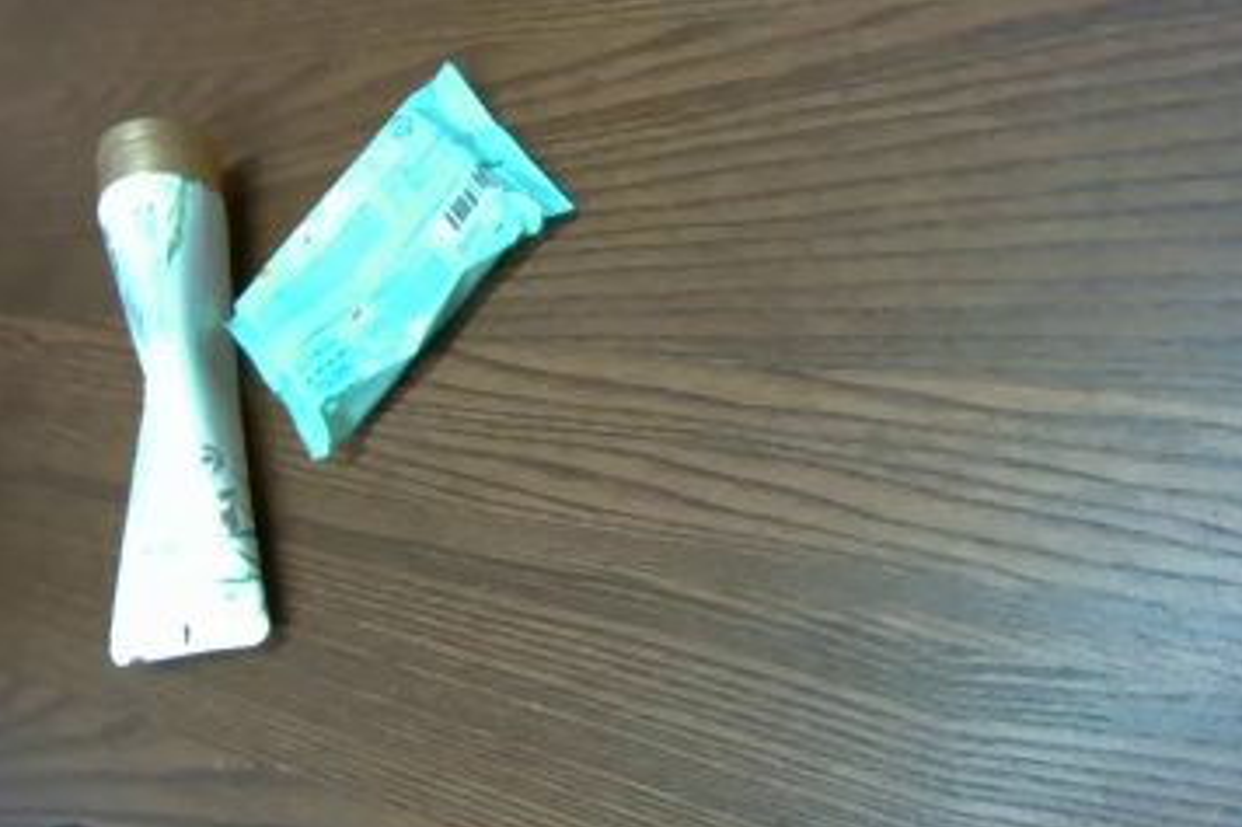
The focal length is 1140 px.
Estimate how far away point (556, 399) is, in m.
0.38
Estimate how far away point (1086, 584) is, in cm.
29.0
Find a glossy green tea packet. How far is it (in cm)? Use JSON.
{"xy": [444, 193], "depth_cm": 40.1}
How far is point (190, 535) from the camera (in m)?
0.42
